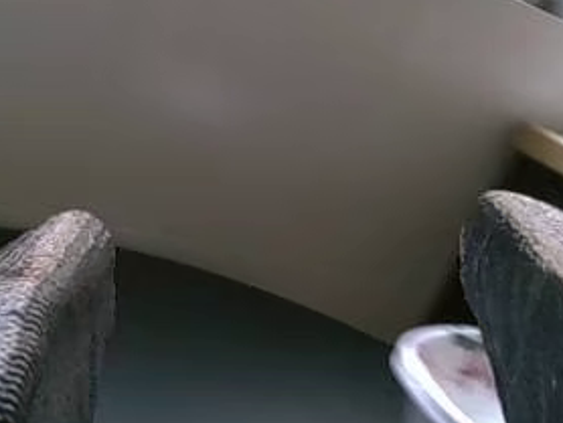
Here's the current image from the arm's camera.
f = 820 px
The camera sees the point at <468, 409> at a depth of 47 centimeters.
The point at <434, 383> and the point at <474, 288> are 34 centimeters apart.
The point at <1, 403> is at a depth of 6 centimeters.
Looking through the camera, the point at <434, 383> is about 43 centimeters away.
